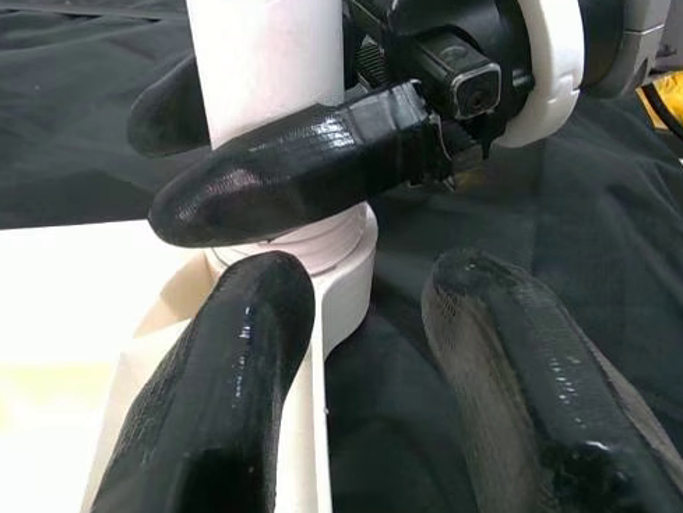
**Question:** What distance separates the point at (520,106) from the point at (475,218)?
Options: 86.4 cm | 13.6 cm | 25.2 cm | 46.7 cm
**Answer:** 13.6 cm

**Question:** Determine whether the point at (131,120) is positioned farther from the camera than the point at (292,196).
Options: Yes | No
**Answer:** Yes

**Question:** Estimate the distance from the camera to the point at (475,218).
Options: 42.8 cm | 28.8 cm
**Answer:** 28.8 cm

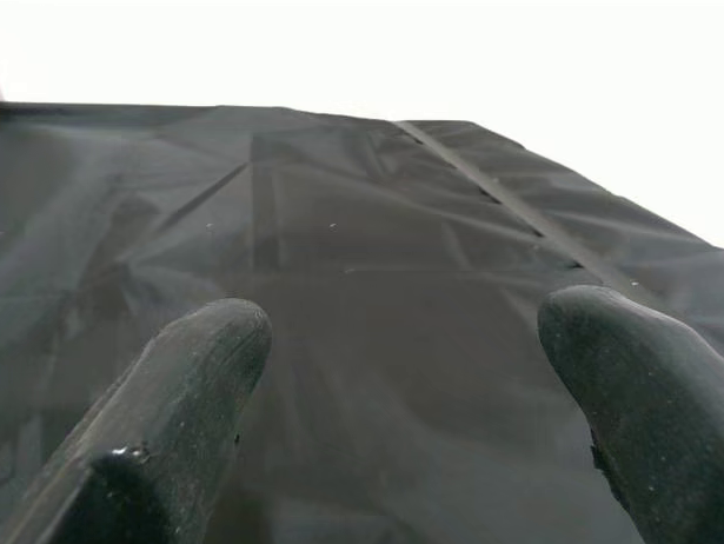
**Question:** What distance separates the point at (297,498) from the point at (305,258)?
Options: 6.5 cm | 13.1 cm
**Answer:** 13.1 cm

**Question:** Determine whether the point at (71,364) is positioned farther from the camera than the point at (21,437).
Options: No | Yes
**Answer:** Yes

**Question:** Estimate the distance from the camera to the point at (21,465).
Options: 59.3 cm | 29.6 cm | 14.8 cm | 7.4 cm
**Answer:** 14.8 cm

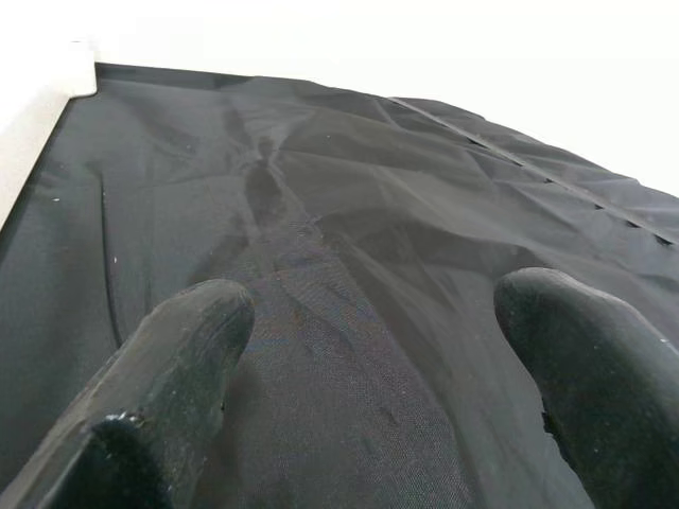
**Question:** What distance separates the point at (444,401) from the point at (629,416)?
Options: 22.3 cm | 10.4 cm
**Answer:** 10.4 cm

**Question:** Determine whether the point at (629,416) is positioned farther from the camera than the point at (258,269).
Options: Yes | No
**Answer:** No

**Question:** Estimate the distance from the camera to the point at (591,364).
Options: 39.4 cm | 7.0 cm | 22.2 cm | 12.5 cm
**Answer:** 7.0 cm

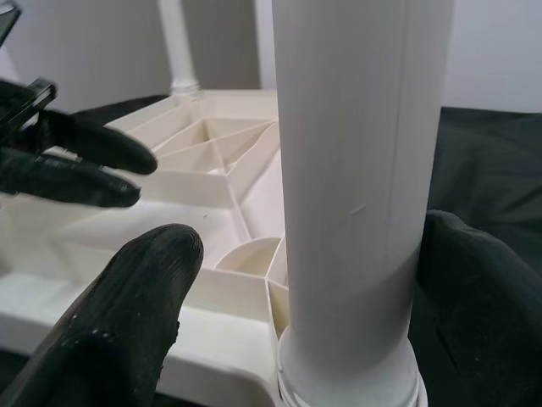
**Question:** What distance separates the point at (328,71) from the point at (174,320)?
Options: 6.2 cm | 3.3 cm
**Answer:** 6.2 cm

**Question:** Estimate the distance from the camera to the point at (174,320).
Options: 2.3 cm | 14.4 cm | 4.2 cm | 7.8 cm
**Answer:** 7.8 cm

